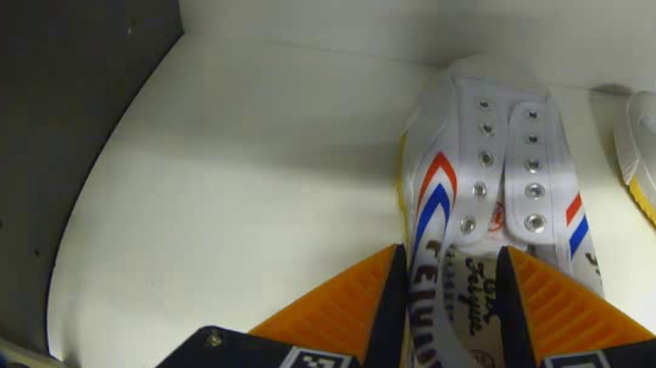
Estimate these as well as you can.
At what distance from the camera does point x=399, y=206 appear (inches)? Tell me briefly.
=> 7.7 in or so.
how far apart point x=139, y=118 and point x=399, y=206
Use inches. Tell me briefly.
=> approx 6.7 in
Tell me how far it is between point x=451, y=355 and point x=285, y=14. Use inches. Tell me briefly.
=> I get 9.5 in.
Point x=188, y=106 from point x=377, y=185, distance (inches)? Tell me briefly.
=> My estimate is 5.1 in.
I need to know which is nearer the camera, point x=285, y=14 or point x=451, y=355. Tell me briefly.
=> I'd say point x=451, y=355.
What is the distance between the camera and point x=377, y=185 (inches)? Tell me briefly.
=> Depth: 8.1 in.
